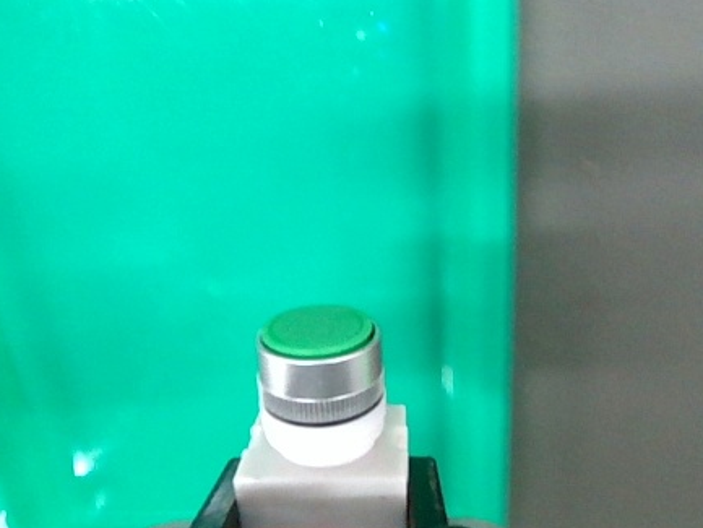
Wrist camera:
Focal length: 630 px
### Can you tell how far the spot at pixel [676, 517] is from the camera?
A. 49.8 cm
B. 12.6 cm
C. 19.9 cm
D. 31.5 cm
D

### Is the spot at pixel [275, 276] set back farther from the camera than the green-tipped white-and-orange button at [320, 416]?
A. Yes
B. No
A

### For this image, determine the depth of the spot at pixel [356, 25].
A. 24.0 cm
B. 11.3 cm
A

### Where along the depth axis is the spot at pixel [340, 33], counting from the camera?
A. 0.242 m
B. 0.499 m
A

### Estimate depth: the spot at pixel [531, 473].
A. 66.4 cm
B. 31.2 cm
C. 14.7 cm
B

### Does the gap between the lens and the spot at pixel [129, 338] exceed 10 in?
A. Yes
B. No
A

